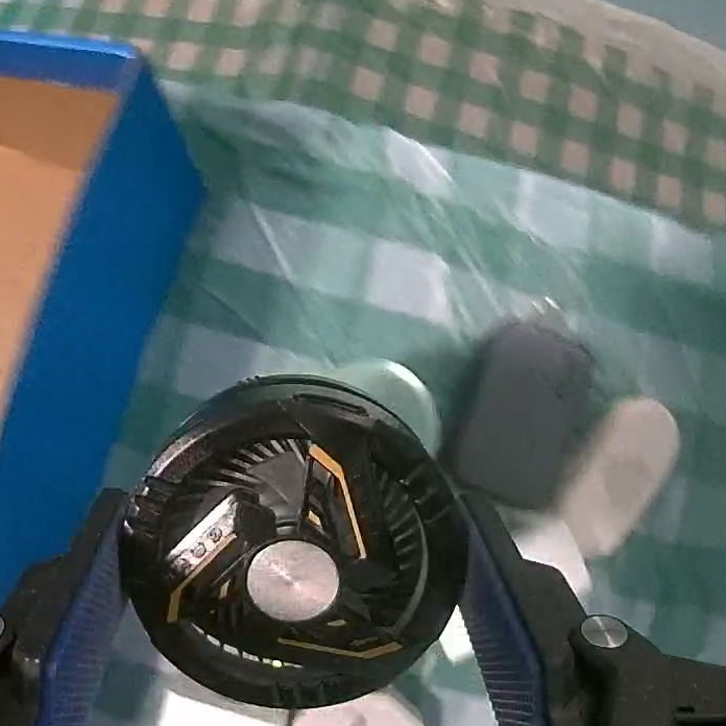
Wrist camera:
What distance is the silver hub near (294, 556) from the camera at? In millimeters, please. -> 99
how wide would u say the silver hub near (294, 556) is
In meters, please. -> 0.015
